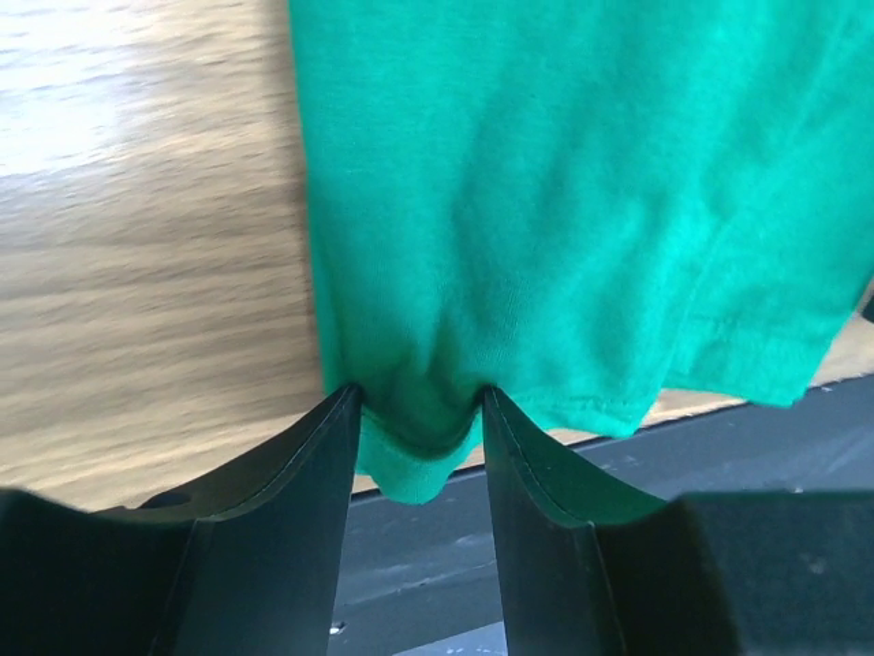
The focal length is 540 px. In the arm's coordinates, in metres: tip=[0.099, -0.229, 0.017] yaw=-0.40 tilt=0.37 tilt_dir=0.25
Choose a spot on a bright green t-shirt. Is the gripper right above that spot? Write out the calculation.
Bright green t-shirt: pixel (546, 192)
Where the gripper would land: (412, 388)
Offset right in the picture ≈ 0.037 m
Offset up in the picture ≈ 0.053 m
Picture right, in the arm's axes = (cos(yaw), sin(yaw)) = (cos(-0.40), sin(-0.40)) = (0.921, -0.389)
Picture up, in the arm's axes = (-sin(yaw), cos(yaw)) = (0.389, 0.921)
Move = offset right × picture right + offset up × picture up = 0.037 × (0.921, -0.389) + 0.053 × (0.389, 0.921) = (0.055, 0.034) m
New position = tip + move = (0.099, -0.229) + (0.055, 0.034) = (0.154, -0.195) m
Distance to move = √(0.055² + 0.034²) = 0.065 m
Lined up (within 0.02 m)? 0.065 ≥ 0.02, so no
